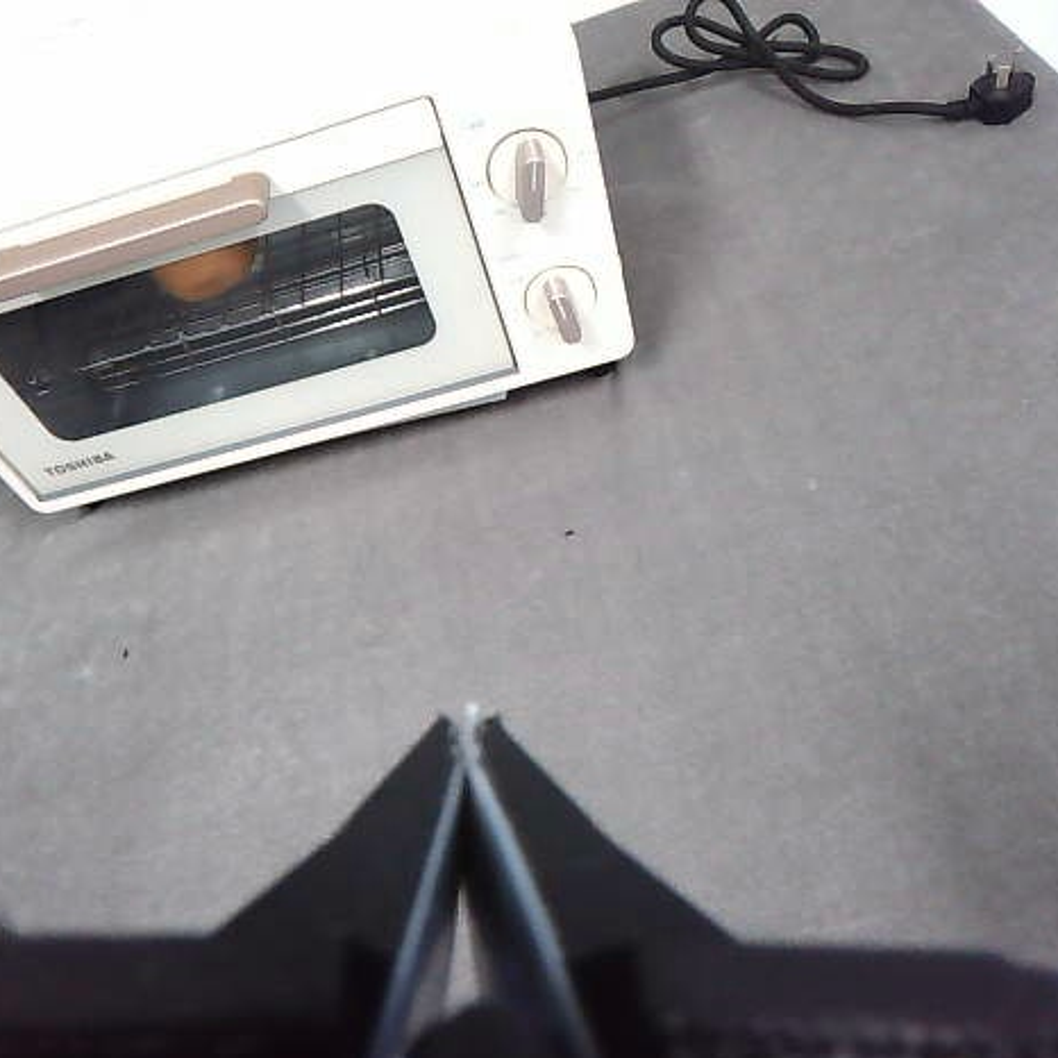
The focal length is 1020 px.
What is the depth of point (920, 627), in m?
0.44
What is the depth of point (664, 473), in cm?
53.5
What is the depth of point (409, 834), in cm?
9.6
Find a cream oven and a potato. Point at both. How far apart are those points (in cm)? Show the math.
Cream oven: pixel (241, 296), depth ≈ 50.9 cm
Potato: pixel (203, 273), depth ≈ 49.7 cm
Gap in the image plane ≈ 1.8 cm
Depth gap = 50.9 − 49.7 = 1.2 cm
Total distance = √(gap in the image plane² + depth gap²) = √(1.8² + 1.2²) = 2.2 cm
